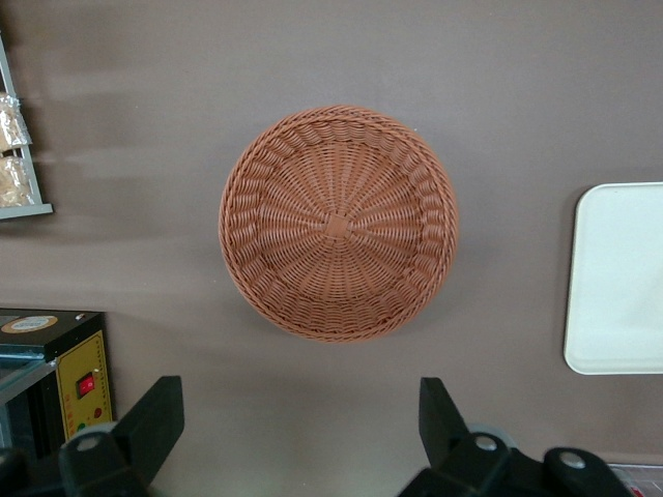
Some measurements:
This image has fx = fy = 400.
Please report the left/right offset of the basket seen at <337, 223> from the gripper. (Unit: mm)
18 millimetres to the right.

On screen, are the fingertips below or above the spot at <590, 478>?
Above.

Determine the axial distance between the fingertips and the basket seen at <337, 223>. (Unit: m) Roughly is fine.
0.38 metres.

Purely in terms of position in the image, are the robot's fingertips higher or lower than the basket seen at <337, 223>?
Lower.

